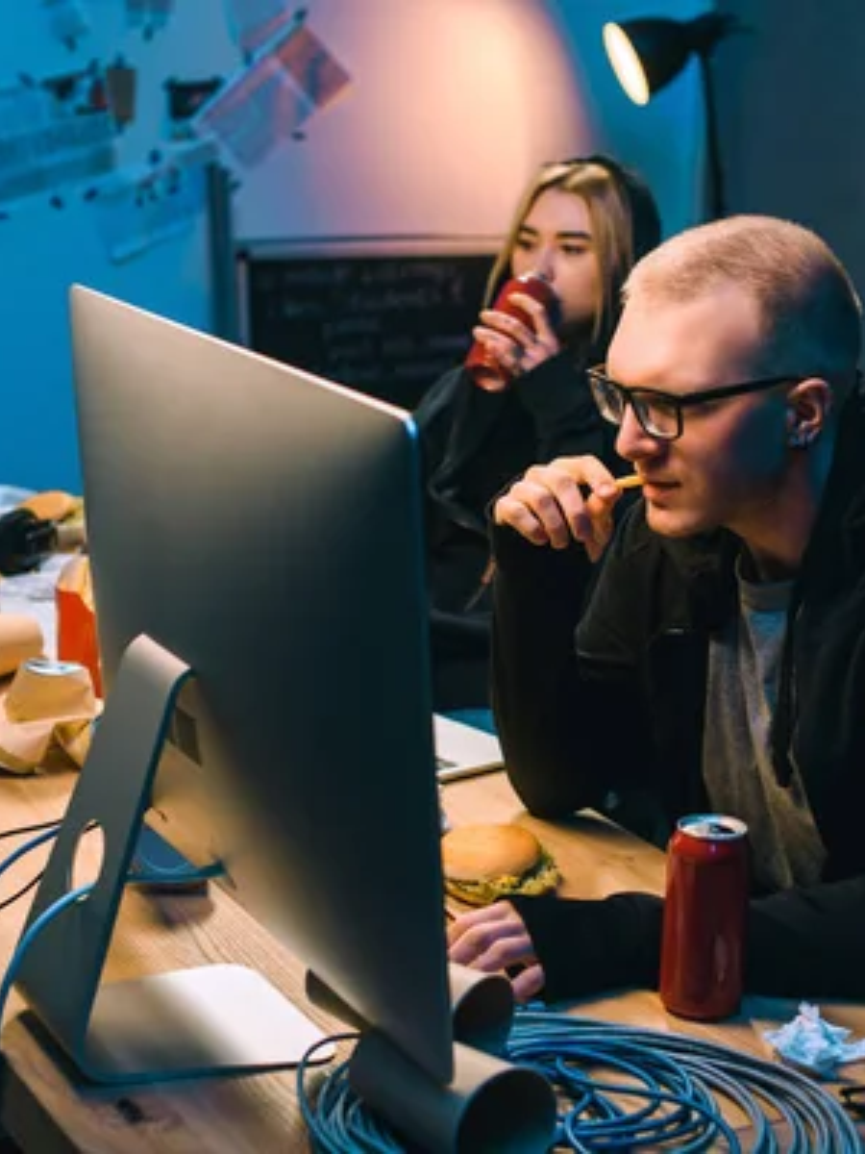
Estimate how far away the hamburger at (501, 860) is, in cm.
173.5
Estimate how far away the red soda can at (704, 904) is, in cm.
148.7
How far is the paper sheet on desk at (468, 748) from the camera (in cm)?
213.3
